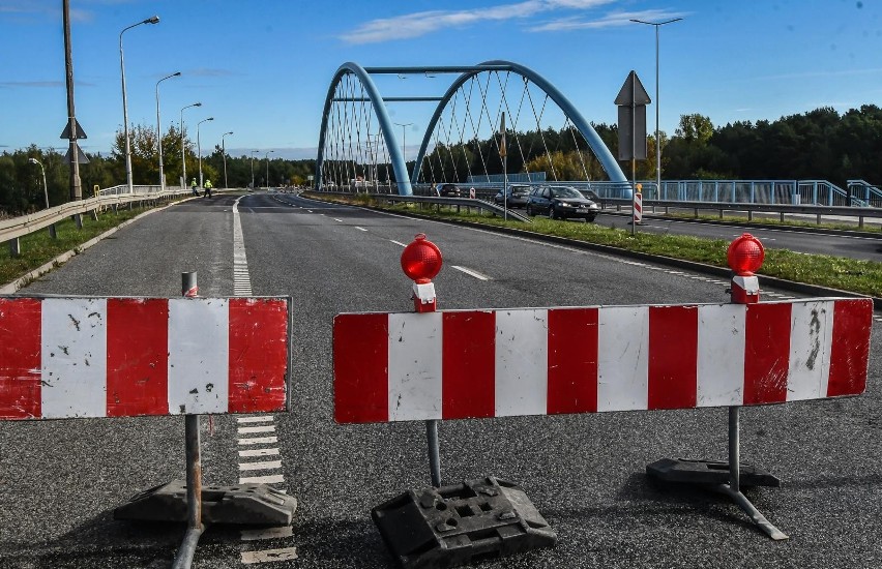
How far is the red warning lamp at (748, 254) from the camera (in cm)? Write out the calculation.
Opposite edges: (745, 232), (745, 275)
Physical size ≈ 19.6 cm
Apparent size = 275 − 232 = 43 px
Focal length ≈ 960 px
Depth = focal length × physical size / apparent size = 960 × 19.6 / 43 = 437.6 cm
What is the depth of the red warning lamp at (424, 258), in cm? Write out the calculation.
Opposite edges: (436, 245), (406, 276)
Physical size ≈ 17.9 cm
Apparent size = √((436 − 406)² + (276 − 245)²) = 43 px
Depth = focal length × physical size / apparent size = 960 × 17.9 / 43 = 399.6 cm
